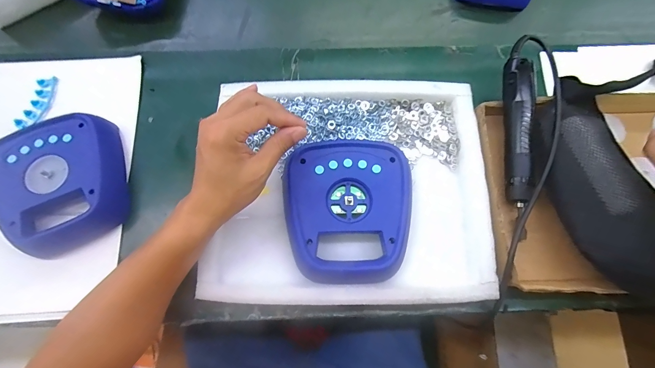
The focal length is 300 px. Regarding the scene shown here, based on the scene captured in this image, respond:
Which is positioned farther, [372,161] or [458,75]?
[458,75]

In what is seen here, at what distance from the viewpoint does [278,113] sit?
302 millimetres

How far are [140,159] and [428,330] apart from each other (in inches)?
38.63

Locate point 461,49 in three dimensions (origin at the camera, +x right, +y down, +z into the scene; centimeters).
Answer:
(21.9, -22.1, 48.9)

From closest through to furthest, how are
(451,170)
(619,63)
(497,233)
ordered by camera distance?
(497,233) < (451,170) < (619,63)

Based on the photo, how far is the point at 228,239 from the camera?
376 mm

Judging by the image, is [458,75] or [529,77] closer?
[529,77]

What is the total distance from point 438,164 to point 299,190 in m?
0.201

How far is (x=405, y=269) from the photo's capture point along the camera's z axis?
0.379 m

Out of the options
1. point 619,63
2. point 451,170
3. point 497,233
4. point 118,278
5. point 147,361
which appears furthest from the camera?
point 147,361

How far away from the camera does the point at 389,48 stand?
1.606 ft

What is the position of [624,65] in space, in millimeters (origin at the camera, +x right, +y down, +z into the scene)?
(466, -187, 472)

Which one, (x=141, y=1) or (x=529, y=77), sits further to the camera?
(x=141, y=1)

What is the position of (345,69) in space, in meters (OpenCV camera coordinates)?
(0.029, -0.185, 0.481)

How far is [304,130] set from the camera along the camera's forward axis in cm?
32.0

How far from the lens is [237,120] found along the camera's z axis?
0.929ft

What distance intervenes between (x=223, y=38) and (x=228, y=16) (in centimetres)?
5.3

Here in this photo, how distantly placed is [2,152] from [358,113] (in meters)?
0.483

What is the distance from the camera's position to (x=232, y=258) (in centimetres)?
37.4

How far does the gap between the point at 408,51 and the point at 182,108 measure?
14.74 inches

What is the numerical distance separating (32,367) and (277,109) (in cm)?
34.7

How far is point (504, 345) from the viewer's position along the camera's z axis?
94.7cm

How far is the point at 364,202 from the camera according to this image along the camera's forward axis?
37.0 cm
